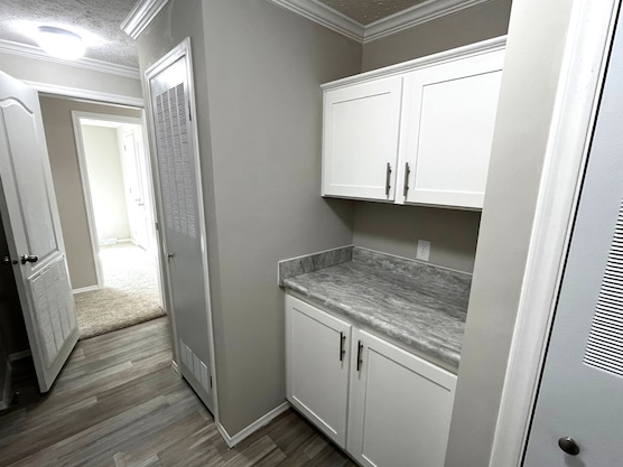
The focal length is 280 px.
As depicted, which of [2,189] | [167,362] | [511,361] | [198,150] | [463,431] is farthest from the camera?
[167,362]

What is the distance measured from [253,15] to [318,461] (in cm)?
232

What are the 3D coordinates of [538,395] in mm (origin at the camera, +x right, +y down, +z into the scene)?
(570, 408, 675)

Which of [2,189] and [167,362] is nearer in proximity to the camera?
[2,189]

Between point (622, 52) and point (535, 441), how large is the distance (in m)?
0.90

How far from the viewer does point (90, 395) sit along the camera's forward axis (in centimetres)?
208

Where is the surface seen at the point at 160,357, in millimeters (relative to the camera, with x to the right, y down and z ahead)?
(-1268, 1057, 2473)

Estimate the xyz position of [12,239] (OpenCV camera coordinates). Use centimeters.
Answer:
(-180, 4, 183)

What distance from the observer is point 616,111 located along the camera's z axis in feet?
1.74

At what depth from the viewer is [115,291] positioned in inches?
146

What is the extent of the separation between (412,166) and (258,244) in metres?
0.89

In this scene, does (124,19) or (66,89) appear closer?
(124,19)

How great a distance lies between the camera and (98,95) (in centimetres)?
267

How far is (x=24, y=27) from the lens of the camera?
6.67 feet

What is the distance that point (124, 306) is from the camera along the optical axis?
3.33 m

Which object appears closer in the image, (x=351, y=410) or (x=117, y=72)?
(x=351, y=410)

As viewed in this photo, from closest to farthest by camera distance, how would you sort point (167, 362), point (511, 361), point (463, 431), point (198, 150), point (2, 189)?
point (511, 361) < point (463, 431) < point (198, 150) < point (2, 189) < point (167, 362)

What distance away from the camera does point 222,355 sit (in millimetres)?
1575

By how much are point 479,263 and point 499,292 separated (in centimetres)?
9

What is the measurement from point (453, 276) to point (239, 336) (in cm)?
123

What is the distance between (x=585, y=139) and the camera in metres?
0.56

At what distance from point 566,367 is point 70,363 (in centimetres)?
322

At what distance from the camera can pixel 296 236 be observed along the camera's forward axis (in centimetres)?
173
